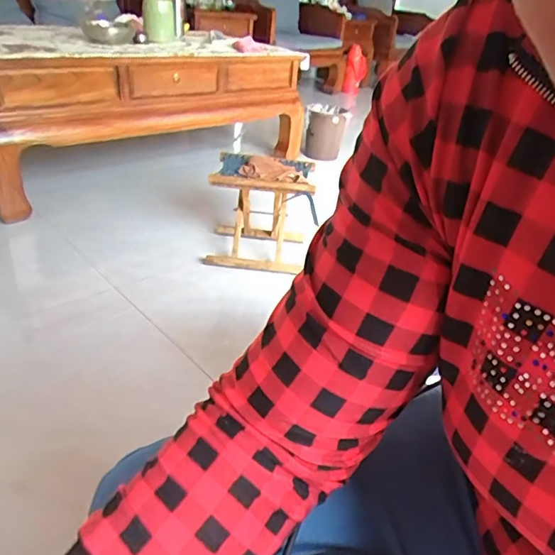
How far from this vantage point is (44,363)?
43.81 inches

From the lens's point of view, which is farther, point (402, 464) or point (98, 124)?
point (98, 124)

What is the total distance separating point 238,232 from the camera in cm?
147.6

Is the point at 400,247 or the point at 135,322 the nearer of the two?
the point at 400,247

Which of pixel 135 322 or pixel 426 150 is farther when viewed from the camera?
pixel 135 322

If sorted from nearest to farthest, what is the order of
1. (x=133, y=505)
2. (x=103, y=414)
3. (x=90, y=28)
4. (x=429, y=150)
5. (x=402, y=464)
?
1. (x=429, y=150)
2. (x=133, y=505)
3. (x=402, y=464)
4. (x=103, y=414)
5. (x=90, y=28)

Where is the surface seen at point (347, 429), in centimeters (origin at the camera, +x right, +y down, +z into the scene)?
(4.0, 8.7, 27.2)

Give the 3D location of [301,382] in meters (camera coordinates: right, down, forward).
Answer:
(0.014, 0.058, 0.262)

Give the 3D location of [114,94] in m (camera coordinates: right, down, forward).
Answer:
(-0.583, -0.656, 1.693)

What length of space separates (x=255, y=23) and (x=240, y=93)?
877mm

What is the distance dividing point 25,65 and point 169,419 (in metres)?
1.331

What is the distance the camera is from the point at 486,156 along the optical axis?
0.199 metres

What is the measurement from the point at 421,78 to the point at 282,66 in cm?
185.1

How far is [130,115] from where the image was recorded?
173.0cm

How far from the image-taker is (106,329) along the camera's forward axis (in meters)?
1.237

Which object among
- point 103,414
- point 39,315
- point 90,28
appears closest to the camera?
point 103,414

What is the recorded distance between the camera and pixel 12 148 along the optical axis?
5.577ft

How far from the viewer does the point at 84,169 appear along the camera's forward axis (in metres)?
1.927

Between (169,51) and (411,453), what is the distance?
1.644 metres

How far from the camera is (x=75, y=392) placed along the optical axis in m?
1.088

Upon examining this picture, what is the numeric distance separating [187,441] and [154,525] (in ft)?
0.152

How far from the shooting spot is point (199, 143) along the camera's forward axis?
251.6cm

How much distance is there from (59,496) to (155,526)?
69.6 centimetres
